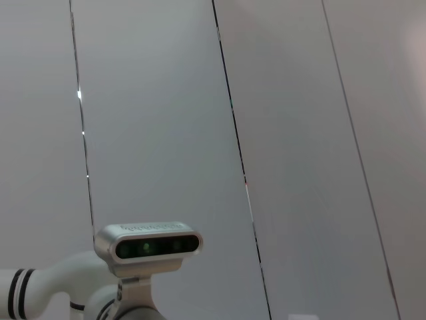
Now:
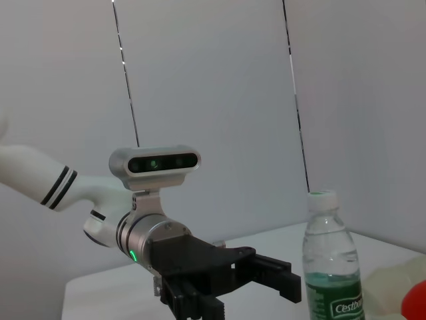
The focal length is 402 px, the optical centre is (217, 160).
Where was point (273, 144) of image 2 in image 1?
[235, 282]
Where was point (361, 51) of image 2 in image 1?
[311, 196]
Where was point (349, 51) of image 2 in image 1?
[300, 195]
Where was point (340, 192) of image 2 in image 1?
out of view
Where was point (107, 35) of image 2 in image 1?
[77, 180]
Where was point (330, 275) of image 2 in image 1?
out of view
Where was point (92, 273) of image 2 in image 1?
out of view
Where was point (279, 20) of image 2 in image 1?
[237, 165]
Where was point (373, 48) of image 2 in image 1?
[320, 195]
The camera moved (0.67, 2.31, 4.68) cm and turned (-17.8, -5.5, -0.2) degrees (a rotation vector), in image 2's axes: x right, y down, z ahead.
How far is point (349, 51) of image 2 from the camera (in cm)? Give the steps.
Match in image 1: (300, 195)
Lens distortion: small
With the camera's turn undone = (300, 195) rotated by (17.8, 5.5, 0.2) degrees = (344, 68)
Disparity in y = 68 - 51 = 17 px
Pixels from centre = 68 - 160 = -92 px
Depth = (focal length * move down - pixels from centre * move ahead) / disparity = (402 * 2.31 - (-92) * 4.68) / 17 = (928.62 - (-430.56)) / 17 = 1359.18 / 17 = 80.0 cm
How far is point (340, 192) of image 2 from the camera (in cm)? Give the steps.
Match in image 1: out of view, so can't triangulate
Depth ≈ 91.4 cm
